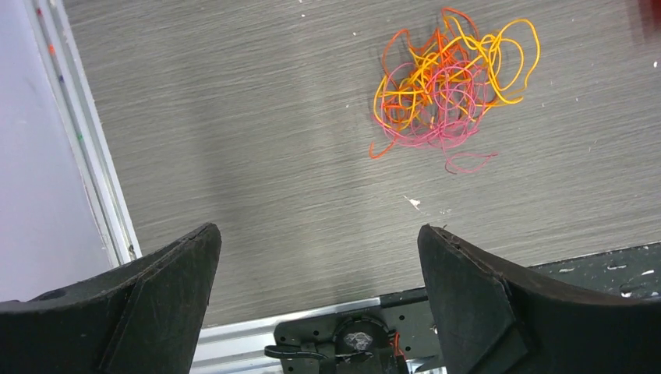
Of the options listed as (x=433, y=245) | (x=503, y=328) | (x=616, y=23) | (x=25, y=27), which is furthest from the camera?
(x=25, y=27)

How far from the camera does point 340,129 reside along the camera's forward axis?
360 mm

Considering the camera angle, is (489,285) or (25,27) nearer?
(489,285)

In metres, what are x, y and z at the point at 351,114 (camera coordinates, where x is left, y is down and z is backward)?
(-0.023, -0.078, -0.357)

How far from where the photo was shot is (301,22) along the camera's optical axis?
343mm

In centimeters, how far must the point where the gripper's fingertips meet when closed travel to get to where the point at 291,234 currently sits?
23.8

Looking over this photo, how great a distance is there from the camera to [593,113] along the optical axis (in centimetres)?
34.8

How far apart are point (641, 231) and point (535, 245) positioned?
115 mm

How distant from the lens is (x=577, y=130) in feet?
1.154

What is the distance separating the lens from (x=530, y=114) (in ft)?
1.150

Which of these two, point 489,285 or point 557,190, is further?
point 557,190

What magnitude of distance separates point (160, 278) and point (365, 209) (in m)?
0.295

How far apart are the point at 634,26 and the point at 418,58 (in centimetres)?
21.4

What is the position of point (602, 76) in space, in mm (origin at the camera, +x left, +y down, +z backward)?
(-279, -114, -342)

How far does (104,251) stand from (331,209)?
29.5cm

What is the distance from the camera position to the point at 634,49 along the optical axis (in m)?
0.337

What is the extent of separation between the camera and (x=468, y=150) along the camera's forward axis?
1.178 feet

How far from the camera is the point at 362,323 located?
0.369m

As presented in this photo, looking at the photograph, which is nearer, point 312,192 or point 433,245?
point 433,245

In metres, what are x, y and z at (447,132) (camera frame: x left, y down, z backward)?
(-0.125, -0.059, -0.357)

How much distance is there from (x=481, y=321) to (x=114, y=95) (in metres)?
0.409

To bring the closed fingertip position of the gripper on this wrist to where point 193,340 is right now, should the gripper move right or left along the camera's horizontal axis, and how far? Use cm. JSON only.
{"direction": "left", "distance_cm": 4.4}

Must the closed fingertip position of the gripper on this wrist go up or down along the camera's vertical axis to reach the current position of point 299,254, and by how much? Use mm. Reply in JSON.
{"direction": "down", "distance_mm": 58}

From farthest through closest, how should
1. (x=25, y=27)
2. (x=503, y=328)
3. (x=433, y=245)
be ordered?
(x=25, y=27)
(x=433, y=245)
(x=503, y=328)

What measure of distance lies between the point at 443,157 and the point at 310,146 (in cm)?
14.3

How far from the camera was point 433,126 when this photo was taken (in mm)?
356

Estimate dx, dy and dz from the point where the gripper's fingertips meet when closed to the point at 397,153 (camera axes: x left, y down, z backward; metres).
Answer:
(-0.075, -0.056, -0.213)
